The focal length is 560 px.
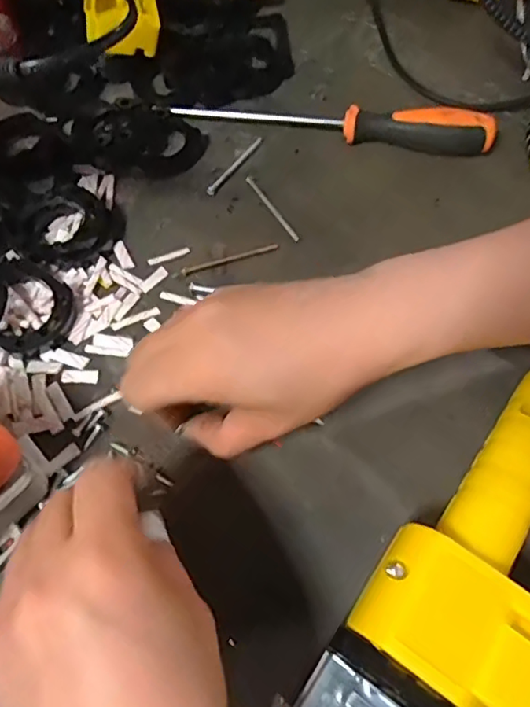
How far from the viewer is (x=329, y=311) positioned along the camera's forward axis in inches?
9.00

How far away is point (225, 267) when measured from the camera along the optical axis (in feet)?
1.150

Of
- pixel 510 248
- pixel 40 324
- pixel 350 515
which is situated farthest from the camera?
pixel 40 324

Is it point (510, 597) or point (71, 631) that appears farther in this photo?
point (510, 597)

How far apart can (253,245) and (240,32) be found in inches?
8.60

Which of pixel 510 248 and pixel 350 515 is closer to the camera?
pixel 510 248

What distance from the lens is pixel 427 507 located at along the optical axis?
0.912ft

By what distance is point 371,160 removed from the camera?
389 mm

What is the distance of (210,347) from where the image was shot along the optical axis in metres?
0.228

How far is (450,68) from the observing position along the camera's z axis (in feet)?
1.458

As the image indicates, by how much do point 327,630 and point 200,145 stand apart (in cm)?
32.1

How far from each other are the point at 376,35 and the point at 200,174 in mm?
202

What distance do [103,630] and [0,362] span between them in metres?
0.197

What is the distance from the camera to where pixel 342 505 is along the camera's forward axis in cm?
28.1

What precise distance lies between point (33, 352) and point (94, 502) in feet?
0.502

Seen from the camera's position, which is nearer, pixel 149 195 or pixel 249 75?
pixel 149 195

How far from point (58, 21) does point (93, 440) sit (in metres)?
0.365

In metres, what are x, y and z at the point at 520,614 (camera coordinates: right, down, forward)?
(0.097, 0.099, 0.213)

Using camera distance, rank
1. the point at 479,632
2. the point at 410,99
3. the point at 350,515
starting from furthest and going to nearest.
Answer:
the point at 410,99, the point at 350,515, the point at 479,632

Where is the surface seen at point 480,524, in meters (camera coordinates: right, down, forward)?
(0.091, 0.072, 0.236)

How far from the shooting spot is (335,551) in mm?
274

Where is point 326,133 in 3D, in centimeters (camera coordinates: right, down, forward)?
(4.4, -15.8, 39.8)

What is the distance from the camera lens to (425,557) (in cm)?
22.5
